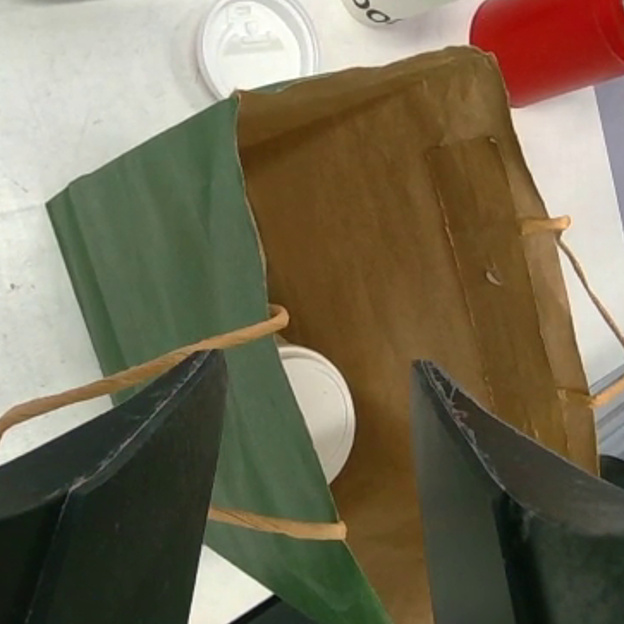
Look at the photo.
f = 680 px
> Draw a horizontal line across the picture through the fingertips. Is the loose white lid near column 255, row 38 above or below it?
above
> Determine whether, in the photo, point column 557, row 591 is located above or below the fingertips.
below
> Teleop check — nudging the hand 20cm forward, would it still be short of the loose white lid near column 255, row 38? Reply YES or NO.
YES
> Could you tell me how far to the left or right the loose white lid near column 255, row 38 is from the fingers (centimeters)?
left by 5.9cm
